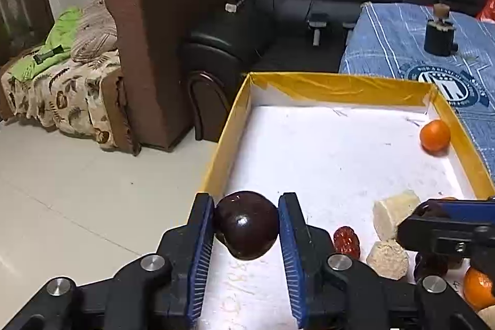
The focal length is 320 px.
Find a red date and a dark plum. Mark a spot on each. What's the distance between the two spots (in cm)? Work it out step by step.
Red date: at (346, 240), depth ~ 20.3 cm
Dark plum: at (246, 224), depth ~ 11.5 cm
Difference in the image plane ~ 8.4 cm
Depth difference = 20.3 - 11.5 = 8.8 cm
Total distance = sqrt(difference in the image plane**2 + depth difference**2) = sqrt(8.4**2 + 8.8**2) = 12.2 cm
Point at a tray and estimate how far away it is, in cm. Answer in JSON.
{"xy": [342, 87], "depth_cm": 36.0}
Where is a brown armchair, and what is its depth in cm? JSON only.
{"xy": [168, 30], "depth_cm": 130.3}
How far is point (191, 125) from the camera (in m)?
1.644
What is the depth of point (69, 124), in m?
1.654
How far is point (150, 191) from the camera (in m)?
1.343
